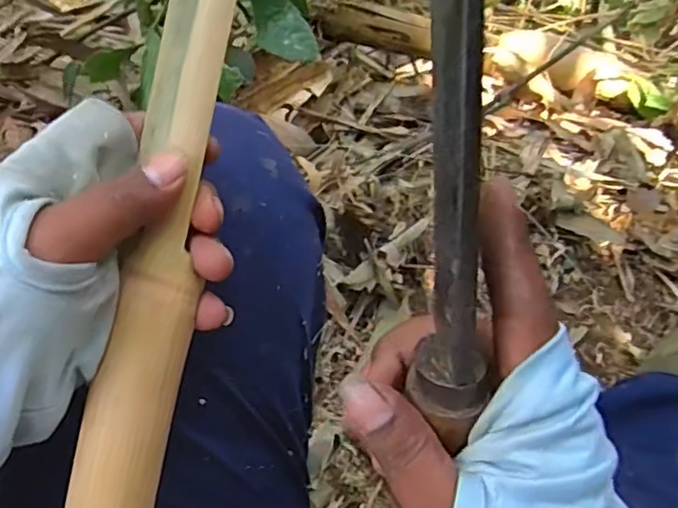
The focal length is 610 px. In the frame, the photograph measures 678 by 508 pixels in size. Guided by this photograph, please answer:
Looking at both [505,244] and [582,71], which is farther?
[582,71]

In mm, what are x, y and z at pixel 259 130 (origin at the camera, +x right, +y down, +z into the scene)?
(-44, -66, 329)

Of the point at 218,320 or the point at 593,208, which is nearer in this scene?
the point at 218,320

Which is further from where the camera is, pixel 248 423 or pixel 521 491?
pixel 248 423

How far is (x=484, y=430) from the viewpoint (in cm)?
21.6

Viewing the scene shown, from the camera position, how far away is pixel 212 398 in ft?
0.955

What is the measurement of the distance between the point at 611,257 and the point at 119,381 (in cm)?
80.5

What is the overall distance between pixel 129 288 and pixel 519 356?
0.472 feet

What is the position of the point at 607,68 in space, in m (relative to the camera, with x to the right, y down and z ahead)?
(0.484, -0.341, 1.232)

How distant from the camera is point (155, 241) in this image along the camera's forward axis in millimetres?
235

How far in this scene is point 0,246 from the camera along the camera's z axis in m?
0.194

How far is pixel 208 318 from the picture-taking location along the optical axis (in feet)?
0.805

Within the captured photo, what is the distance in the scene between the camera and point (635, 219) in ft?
3.045

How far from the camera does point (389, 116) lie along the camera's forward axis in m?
1.008

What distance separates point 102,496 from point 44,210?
0.114 metres

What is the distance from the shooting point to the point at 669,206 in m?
0.977

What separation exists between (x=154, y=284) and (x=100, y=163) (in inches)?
2.08

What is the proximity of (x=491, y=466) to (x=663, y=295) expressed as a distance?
0.784 metres

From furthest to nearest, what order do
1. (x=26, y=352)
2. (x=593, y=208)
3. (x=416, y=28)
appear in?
(x=416, y=28) → (x=593, y=208) → (x=26, y=352)

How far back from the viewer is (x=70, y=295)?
203 mm

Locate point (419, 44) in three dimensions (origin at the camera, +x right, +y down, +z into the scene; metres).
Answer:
(0.130, -0.355, 1.085)

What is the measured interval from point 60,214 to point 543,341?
167 millimetres

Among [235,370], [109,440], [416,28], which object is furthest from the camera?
[416,28]
